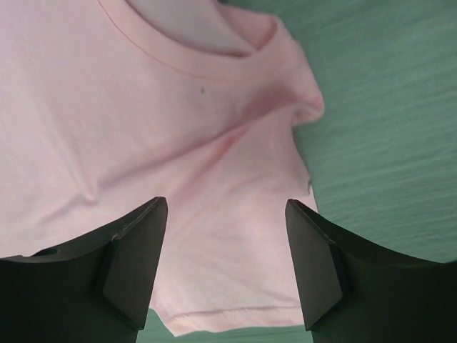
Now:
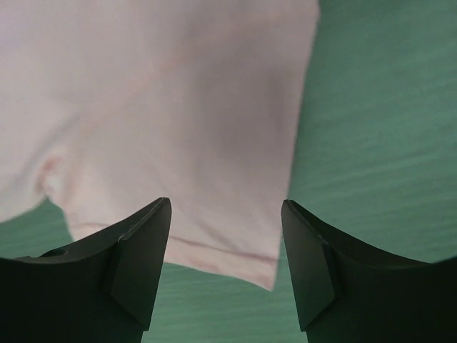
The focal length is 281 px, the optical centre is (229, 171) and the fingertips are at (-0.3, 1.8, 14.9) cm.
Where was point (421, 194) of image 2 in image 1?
[425, 192]
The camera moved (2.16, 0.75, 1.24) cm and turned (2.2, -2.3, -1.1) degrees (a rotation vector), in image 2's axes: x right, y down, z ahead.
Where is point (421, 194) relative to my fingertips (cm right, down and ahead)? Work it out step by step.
Same point in image 1: (425, 192)
Lens distortion: small
With the camera's turn undone = (425, 192) rotated by (-2.2, 2.3, 1.1) degrees = (443, 208)
Disparity in x = 443 − 421 = 22 px
Pixels from centre = 443 − 229 = 214 px
Depth = (focal length × move right − pixels from centre × move ahead) / disparity = (281 × 2.16 − 214 × 1.24) / 22 = (606.96 − 265.36) / 22 = 341.6 / 22 = 15.5 cm
Right of the camera ≈ 10.8 cm
Down from the camera ≈ 1.3 cm
Offset = (right, down, depth) − fingertips = (10.8, 1.3, 15.5) − (-0.3, 1.8, 14.9) = (11.1, -0.5, 0.6) cm
If I closed now, would that point be between the fingertips? no
